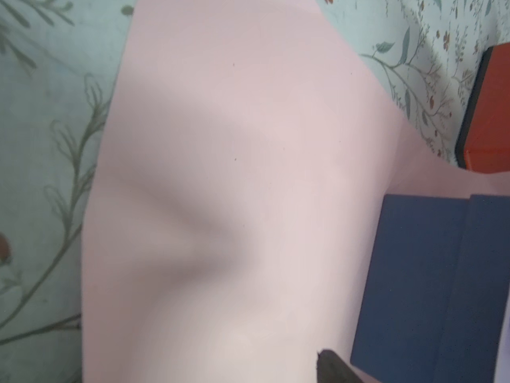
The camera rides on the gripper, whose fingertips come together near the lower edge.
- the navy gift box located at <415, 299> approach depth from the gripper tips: 0.068 m.
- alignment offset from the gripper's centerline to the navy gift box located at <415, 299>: 0.126 m to the right and 0.037 m down.
